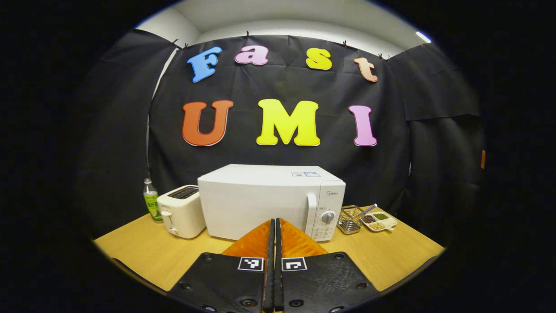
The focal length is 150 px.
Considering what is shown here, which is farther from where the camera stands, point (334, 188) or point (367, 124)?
point (367, 124)

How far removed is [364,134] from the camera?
717 millimetres

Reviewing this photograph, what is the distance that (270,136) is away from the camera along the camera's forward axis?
740 mm

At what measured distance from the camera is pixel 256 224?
34.4cm

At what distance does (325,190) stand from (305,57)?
36.41 inches

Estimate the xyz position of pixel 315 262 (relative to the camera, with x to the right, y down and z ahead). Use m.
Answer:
(0.023, 0.073, 0.062)

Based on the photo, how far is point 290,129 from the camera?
0.74 meters

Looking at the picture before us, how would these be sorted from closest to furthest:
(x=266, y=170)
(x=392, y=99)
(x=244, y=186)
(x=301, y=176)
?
(x=244, y=186), (x=301, y=176), (x=266, y=170), (x=392, y=99)

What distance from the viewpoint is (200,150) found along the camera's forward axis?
0.70 meters

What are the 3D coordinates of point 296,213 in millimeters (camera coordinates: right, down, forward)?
(47, 166, 343)

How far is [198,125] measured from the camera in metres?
0.70

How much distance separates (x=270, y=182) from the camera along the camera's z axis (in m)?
0.34

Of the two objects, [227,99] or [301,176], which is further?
[227,99]

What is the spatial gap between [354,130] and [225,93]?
2.556 ft

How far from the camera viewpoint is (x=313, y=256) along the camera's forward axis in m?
0.07

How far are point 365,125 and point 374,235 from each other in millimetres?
666

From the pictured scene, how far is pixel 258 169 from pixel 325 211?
0.28 metres

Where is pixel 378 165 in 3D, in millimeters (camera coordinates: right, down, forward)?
(618, 59, 724)

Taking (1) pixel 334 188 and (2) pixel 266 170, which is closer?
(1) pixel 334 188

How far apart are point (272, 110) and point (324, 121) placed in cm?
28.8

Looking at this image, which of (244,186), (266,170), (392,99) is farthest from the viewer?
(392,99)

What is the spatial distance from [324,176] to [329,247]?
26.8 cm

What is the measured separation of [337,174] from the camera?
2.371ft
